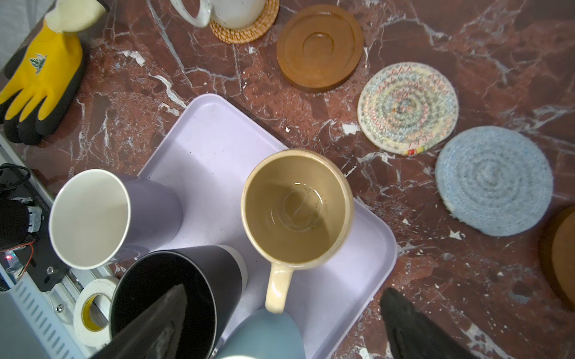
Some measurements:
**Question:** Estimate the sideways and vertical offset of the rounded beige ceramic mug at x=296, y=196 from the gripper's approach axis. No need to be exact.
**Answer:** 0.02 m right / 0.03 m down

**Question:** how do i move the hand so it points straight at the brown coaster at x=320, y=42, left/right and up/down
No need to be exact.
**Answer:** 0.05 m right / 0.12 m up

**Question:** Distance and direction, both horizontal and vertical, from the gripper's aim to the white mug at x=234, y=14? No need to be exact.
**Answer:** 0.06 m left / 0.15 m up

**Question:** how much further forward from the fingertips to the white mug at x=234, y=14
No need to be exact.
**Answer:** Around 0.25 m

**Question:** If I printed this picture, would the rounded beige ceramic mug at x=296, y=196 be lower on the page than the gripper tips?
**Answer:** No

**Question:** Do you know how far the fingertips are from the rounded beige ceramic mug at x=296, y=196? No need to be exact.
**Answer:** Around 0.14 m

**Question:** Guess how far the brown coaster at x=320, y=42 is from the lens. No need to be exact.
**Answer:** Around 0.26 m

